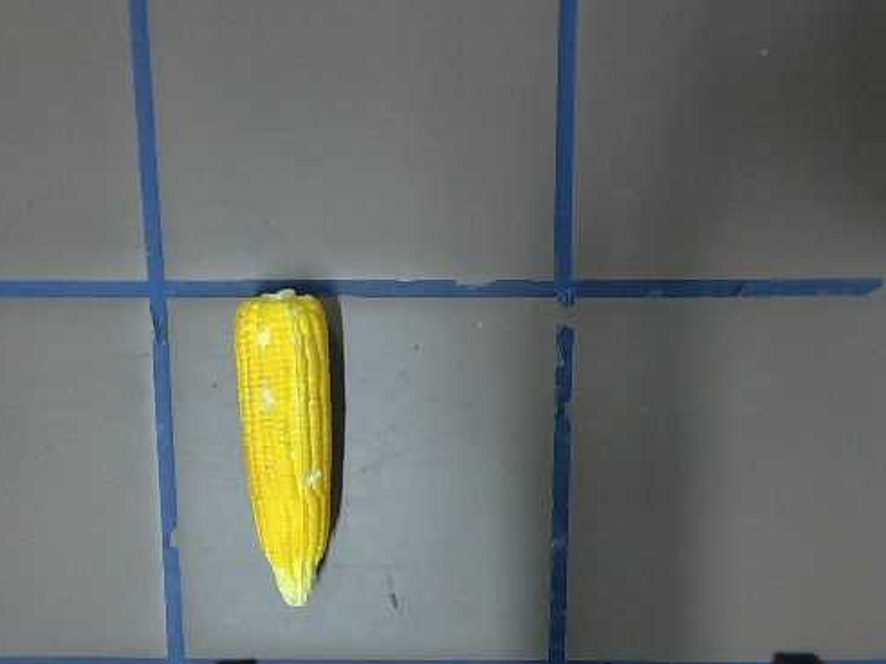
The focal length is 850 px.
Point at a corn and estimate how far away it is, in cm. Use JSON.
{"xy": [280, 329], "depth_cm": 39.3}
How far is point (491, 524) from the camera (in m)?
0.45
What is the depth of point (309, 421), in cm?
40.4
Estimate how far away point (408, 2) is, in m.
0.40
